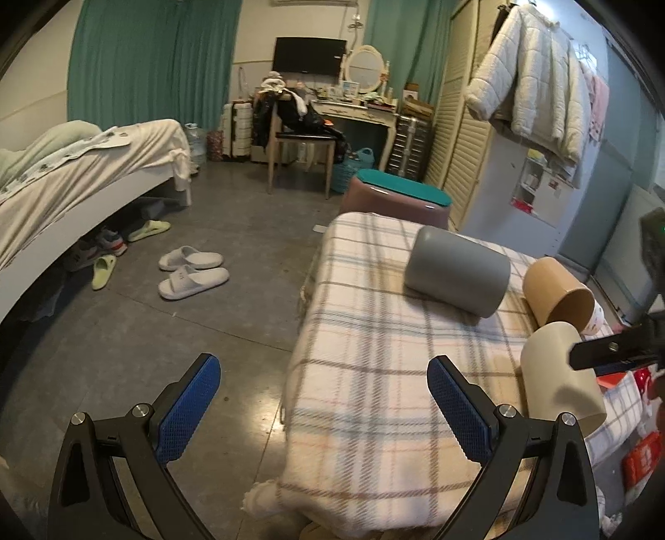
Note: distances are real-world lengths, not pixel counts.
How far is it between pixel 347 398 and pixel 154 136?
1450mm

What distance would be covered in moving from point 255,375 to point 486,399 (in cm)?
71.7

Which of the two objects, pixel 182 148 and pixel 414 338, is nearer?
pixel 414 338

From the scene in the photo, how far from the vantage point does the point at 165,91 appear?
83.27 inches

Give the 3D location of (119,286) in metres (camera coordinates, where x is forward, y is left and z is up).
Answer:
(0.858, 0.892, -0.009)

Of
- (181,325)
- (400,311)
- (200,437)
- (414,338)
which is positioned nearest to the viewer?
(414,338)

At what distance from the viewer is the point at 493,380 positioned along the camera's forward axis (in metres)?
0.179

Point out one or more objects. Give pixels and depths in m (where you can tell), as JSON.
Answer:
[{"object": "bed", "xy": [83, 165]}, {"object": "stool", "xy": [398, 199], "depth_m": 0.657}]

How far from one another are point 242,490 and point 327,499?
1.772 ft

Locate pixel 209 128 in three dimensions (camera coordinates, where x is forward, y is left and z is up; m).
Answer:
(2.512, 1.404, 1.935)

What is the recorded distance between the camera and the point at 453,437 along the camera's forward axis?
140mm

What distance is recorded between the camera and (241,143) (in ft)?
7.264

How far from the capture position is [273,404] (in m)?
0.640

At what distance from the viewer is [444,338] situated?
213 millimetres

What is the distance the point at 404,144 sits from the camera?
192.2 cm

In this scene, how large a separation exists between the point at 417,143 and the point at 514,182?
3.992ft

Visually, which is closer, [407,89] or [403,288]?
[403,288]

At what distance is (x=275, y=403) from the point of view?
2.116 ft
